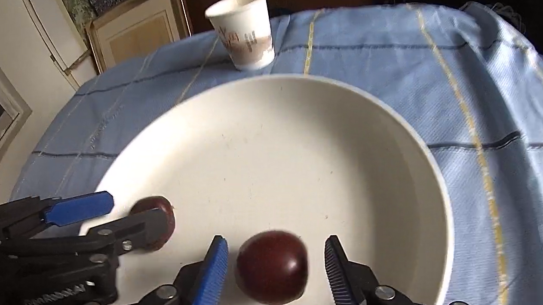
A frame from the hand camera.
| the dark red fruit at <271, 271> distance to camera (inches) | 4.4 |
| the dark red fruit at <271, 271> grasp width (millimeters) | 34 |
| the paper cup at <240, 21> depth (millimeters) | 247 |
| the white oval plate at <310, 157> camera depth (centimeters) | 19.5 |
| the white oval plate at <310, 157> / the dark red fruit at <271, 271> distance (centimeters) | 10.4 |
